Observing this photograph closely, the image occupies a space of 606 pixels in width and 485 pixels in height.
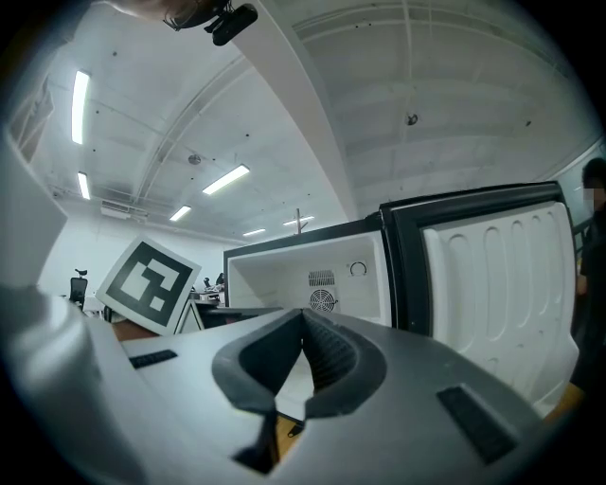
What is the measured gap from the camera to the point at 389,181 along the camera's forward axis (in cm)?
363.2

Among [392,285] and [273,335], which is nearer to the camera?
[273,335]

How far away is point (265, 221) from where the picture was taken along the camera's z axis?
587.6cm

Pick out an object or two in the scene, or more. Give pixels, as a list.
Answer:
- door (492, 284)

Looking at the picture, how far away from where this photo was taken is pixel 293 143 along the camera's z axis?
8.374 ft

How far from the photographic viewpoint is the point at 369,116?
6.241 feet

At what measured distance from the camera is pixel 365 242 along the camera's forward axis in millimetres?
224

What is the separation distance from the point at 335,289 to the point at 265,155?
3218mm

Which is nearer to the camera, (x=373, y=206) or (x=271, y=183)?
(x=271, y=183)

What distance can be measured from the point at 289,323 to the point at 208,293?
386.1cm

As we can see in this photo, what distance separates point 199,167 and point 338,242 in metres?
3.844

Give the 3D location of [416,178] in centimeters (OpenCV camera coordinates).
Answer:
(337.1, -183.5, 339.4)

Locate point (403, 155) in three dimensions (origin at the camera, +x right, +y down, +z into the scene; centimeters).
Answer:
(243.3, -203.2, 271.8)

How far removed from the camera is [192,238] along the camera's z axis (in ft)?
16.170

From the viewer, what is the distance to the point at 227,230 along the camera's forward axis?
236.21 inches

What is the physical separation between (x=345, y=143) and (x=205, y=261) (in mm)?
6089

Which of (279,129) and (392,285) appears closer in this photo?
(392,285)

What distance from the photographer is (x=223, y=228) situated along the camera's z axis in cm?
588.7
